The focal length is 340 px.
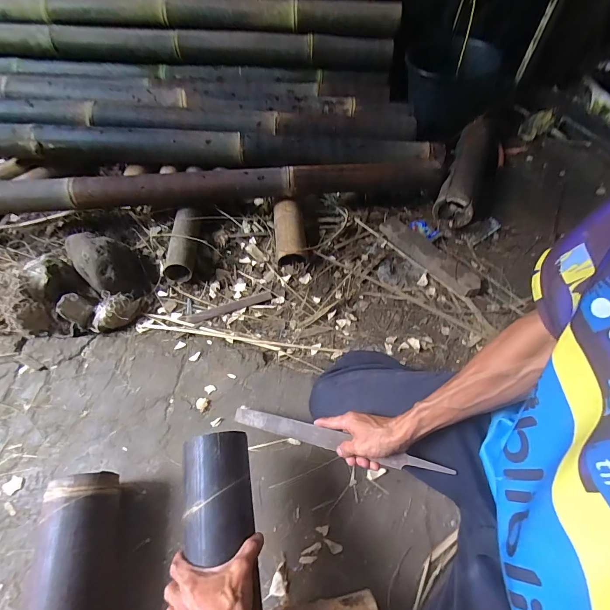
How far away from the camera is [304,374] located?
674mm

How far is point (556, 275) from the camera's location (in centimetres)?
31.3

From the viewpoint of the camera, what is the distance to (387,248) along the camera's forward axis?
899mm

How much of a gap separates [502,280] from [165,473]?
839 mm

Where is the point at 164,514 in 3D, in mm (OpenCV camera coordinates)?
(-231, 346, 556)

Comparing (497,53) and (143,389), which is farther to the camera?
(497,53)

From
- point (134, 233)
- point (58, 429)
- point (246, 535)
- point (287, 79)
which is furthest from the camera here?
point (287, 79)

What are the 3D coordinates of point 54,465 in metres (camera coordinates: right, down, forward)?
(-0.439, 0.281, 0.592)

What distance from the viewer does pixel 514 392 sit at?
0.363m

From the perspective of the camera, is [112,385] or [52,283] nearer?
[112,385]

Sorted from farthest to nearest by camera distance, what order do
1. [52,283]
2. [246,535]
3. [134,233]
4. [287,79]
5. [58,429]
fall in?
[287,79] > [134,233] > [52,283] > [58,429] > [246,535]

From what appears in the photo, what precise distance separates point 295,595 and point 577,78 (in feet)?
5.993

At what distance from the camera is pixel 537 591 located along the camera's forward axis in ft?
0.797

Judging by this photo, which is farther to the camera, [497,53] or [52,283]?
[497,53]

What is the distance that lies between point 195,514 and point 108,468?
0.905 feet

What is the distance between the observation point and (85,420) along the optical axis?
0.630 m

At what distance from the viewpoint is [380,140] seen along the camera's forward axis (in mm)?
916

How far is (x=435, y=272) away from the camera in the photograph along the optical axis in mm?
834

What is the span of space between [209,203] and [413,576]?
2.757 ft

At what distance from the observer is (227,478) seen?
0.432 metres

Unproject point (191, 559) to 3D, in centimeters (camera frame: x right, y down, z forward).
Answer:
(-13.3, 29.7, 39.5)

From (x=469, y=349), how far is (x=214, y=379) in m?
0.536

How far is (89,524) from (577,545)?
0.565 meters
